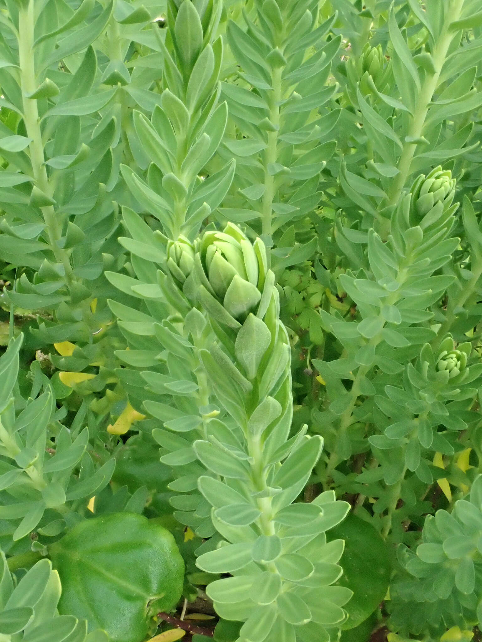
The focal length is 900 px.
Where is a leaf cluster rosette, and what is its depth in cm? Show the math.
Position in the image: (233, 276)
Edge pixels: (224, 228), (241, 322)
Span in the image = √((241 − 224)² + (322 − 228)²) = 96 px
True span ≈ 3.2 cm
Distance from the camera = focal length × true span ÷ span in the image = 900 × 3.2 ÷ 96 = 30.0 cm
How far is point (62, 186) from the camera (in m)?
0.444
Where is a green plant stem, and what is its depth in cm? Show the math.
Position in the image: (271, 152)
Edge pixels: (269, 255), (277, 67)
Span in the image = √((277 − 269)² + (255 − 67)²) = 188 px
True span ≈ 9.8 cm
Distance from the camera = focal length × true span ÷ span in the image = 900 × 9.8 ÷ 188 = 46.9 cm
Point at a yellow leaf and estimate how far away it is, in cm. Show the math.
Position in the image: (443, 481)
Edge pixels: (436, 452), (448, 501)
Span in the image = √((448 − 436)² + (501 − 452)²) = 50 px
True span ≈ 2.9 cm
Distance from the camera = focal length × true span ÷ span in the image = 900 × 2.9 ÷ 50 = 52.2 cm
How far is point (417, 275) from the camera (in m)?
0.439
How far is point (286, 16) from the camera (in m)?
0.429
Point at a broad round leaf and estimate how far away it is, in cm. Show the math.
Position in the image: (362, 567)
Edge pixels: (358, 517), (366, 618)
Span in the image = √((366 − 358)² + (618 − 517)²) = 101 px
True span ≈ 5.4 cm
Distance from the camera = focal length × true span ÷ span in the image = 900 × 5.4 ÷ 101 = 48.1 cm
